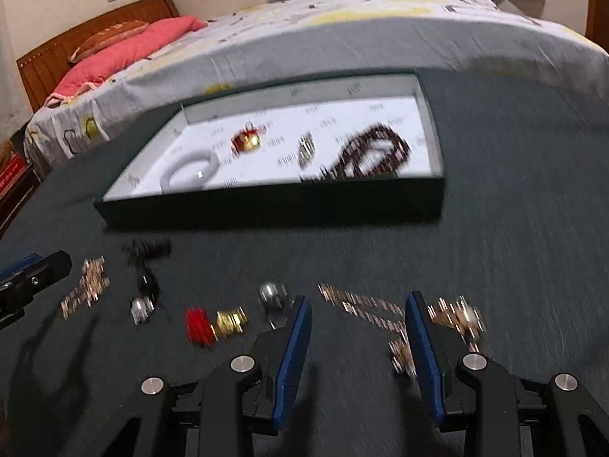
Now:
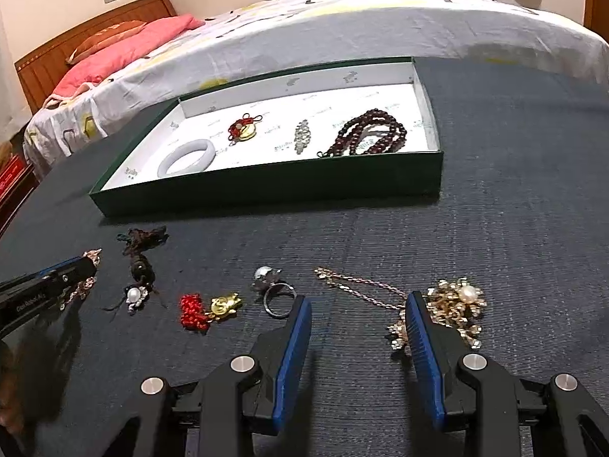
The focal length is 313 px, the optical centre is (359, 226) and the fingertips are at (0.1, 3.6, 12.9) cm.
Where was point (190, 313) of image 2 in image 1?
[196, 328]
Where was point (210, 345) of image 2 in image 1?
[216, 360]
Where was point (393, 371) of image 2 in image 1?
[393, 387]
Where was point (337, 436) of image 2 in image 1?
[339, 447]
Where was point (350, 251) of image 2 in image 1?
[353, 270]
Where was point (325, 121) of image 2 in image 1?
[328, 134]
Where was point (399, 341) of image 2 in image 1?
[400, 358]
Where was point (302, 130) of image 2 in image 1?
[305, 143]
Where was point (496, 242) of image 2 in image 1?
[496, 263]
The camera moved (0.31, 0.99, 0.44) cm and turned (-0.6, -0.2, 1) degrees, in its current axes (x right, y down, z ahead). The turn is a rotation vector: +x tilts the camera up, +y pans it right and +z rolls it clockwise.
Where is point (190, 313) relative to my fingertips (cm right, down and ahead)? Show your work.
In image 1: (196, 328)
Lens distortion: too large to triangulate
Estimated depth ≈ 15.7 cm
Right of the camera ≈ -9.8 cm
Down from the camera ≈ 5.0 cm
From the fingertips = (right, down, depth) - fingertips = (-9.8, 5.0, 15.7) - (0.1, 3.6, 12.9) = (-9.9, 1.4, 2.8) cm
Between the fingers? no
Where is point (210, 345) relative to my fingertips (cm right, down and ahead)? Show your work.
In image 1: (216, 360)
Lens distortion: too large to triangulate
Estimated depth ≈ 14.9 cm
Right of the camera ≈ -8.2 cm
Down from the camera ≈ 6.5 cm
From the fingertips = (right, down, depth) - fingertips = (-8.2, 6.5, 14.9) - (0.1, 3.6, 12.9) = (-8.3, 2.9, 2.0) cm
Between the fingers? no
